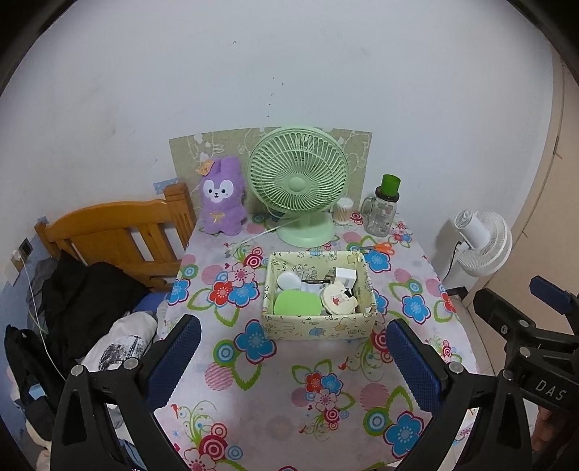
Of the surface at (173, 375) and the surface at (384, 302), nearest the camera position is the surface at (173, 375).
In the depth comparison of the surface at (443, 337) and the surface at (401, 384), the closer one is the surface at (401, 384).
Looking at the surface at (180, 243) and the surface at (384, 157), what sits nearer the lens is the surface at (384, 157).
Relative to the camera, the surface at (181, 108) sits at a depth of 46.1 centimetres.
Taking depth into account, the surface at (384, 302) and the surface at (173, 375) are 49.2 centimetres apart.
Straight-line distance, the surface at (384, 157) to the surface at (401, 384): 63.5 centimetres.
